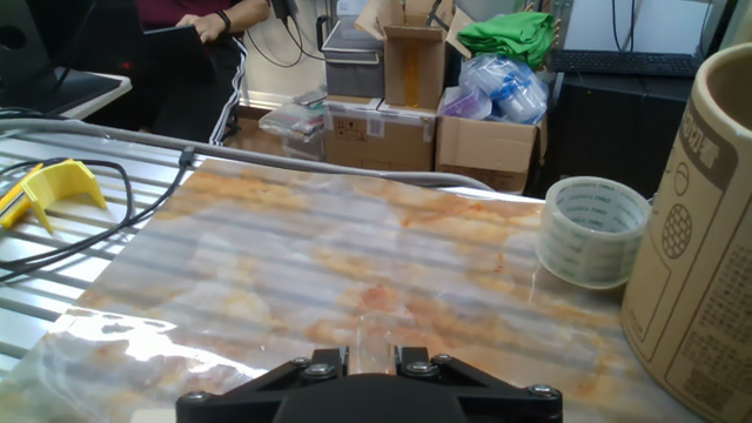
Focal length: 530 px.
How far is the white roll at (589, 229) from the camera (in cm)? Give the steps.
Actual span ≈ 10.9 cm
Edges: (573, 282), (605, 179)
Span in pixels = √((605 − 573)² + (282 − 179)²) = 108 px
Distance from the camera = focal length × actual span / span in pixels = 530 × 10.9 / 108 = 53.5 cm
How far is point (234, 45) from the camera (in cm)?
159.6
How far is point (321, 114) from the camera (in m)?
2.06
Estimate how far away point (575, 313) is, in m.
0.47
